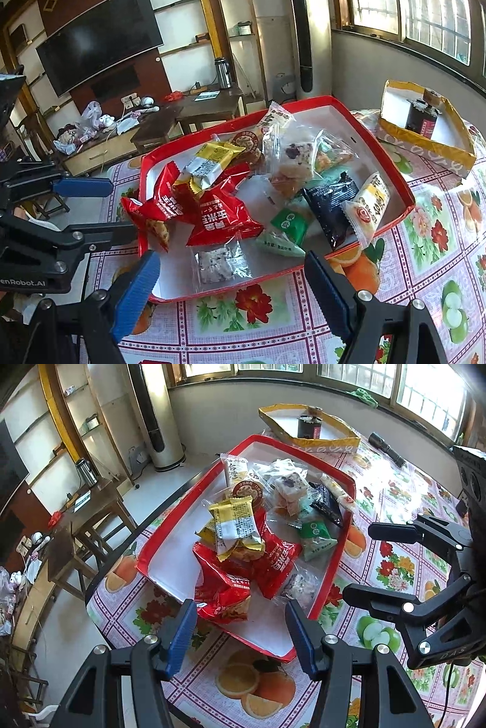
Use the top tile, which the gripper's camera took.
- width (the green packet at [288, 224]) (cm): 2
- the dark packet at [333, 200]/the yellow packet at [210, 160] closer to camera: dark packet
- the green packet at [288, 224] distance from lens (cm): 18
